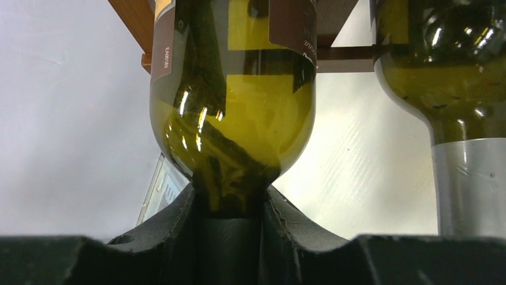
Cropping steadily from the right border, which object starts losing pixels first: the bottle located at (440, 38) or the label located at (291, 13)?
the bottle
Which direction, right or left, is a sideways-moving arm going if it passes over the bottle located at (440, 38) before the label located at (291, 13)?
left
